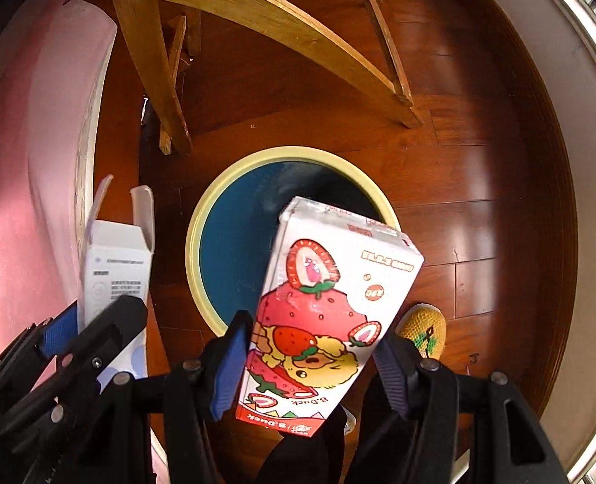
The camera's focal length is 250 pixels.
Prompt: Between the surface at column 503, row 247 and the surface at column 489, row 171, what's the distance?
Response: In the real scene, the surface at column 503, row 247 and the surface at column 489, row 171 are separated by 166 mm, point to point.

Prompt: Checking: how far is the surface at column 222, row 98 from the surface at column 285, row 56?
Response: The direct distance between the surface at column 222, row 98 and the surface at column 285, row 56 works out to 178 mm.

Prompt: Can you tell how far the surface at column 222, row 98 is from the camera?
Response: Relative to the camera, the surface at column 222, row 98 sits at a depth of 507 mm.

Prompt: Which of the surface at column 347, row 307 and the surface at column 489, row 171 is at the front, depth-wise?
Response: Of the surface at column 347, row 307 and the surface at column 489, row 171, the lower depth value goes to the surface at column 347, row 307.

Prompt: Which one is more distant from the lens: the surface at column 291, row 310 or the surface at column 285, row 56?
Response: From the camera's viewpoint, the farther of the surface at column 291, row 310 and the surface at column 285, row 56 is the surface at column 285, row 56.

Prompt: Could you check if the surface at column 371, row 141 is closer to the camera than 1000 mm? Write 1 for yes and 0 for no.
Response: 1

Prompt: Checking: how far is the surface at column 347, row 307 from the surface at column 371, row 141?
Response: Taking depth into account, the surface at column 347, row 307 and the surface at column 371, row 141 are 445 mm apart.

